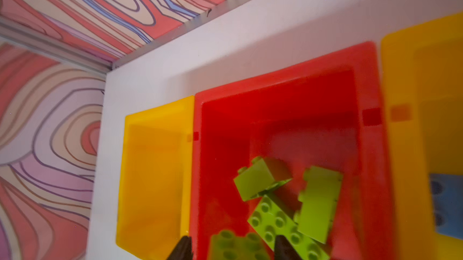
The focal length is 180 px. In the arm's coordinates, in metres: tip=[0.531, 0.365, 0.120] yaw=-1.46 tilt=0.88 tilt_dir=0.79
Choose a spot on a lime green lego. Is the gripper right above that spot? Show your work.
Lime green lego: at (261, 178)
Spot straight below the gripper: (281, 219)
Error right in the picture ≈ -0.003 m
Error up in the picture ≈ 0.033 m
Picture right, in the arm's axes = (cos(yaw), sin(yaw)) = (cos(-1.46), sin(-1.46)) = (0.111, -0.994)
Picture up, in the arm's axes = (-sin(yaw), cos(yaw)) = (0.994, 0.111)
Move = error right * picture right + error up * picture up = -0.003 * (0.111, -0.994) + 0.033 * (0.994, 0.111) = (0.032, 0.007) m
New position = tip + move = (0.531, 0.365) + (0.032, 0.007) = (0.563, 0.372) m
Length of the move = sqrt(0.032^2 + 0.007^2) = 0.033 m
Lined up (within 0.02 m)? 0.033 >= 0.02, so no
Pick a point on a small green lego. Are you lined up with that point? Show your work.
Small green lego: at (270, 220)
Spot straight below the gripper: (281, 219)
Error right in the picture ≈ -0.010 m
Error up in the picture ≈ -0.002 m
Picture right, in the arm's axes = (cos(yaw), sin(yaw)) = (cos(-1.46), sin(-1.46)) = (0.111, -0.994)
Picture up, in the arm's axes = (-sin(yaw), cos(yaw)) = (0.994, 0.111)
Move = error right * picture right + error up * picture up = -0.010 * (0.111, -0.994) + (-0.002) * (0.994, 0.111) = (-0.003, 0.010) m
New position = tip + move = (0.531, 0.365) + (-0.003, 0.010) = (0.528, 0.375) m
Length of the move = sqrt((-0.003)^2 + 0.010^2) = 0.010 m
Lined up (within 0.02 m)? 0.010 < 0.02, so yes
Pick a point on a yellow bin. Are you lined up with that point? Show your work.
Yellow bin: at (157, 151)
Spot straight below the gripper: (281, 219)
Error right in the picture ≈ -0.164 m
Error up in the picture ≈ 0.067 m
Picture right, in the arm's axes = (cos(yaw), sin(yaw)) = (cos(-1.46), sin(-1.46)) = (0.111, -0.994)
Picture up, in the arm's axes = (-sin(yaw), cos(yaw)) = (0.994, 0.111)
Move = error right * picture right + error up * picture up = -0.164 * (0.111, -0.994) + 0.067 * (0.994, 0.111) = (0.048, 0.170) m
New position = tip + move = (0.531, 0.365) + (0.048, 0.170) = (0.579, 0.535) m
Length of the move = sqrt(0.048^2 + 0.170^2) = 0.177 m
Lined up (within 0.02 m)? 0.177 >= 0.02, so no
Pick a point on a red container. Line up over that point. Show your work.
Red container: at (312, 134)
Spot straight below the gripper: (281, 219)
Error right in the picture ≈ 0.026 m
Error up in the picture ≈ 0.068 m
Picture right, in the arm's axes = (cos(yaw), sin(yaw)) = (cos(-1.46), sin(-1.46)) = (0.111, -0.994)
Picture up, in the arm's axes = (-sin(yaw), cos(yaw)) = (0.994, 0.111)
Move = error right * picture right + error up * picture up = 0.026 * (0.111, -0.994) + 0.068 * (0.994, 0.111) = (0.070, -0.018) m
New position = tip + move = (0.531, 0.365) + (0.070, -0.018) = (0.601, 0.347) m
Length of the move = sqrt(0.070^2 + (-0.018)^2) = 0.072 m
Lined up already (within 0.02 m)? 0.072 >= 0.02, so no
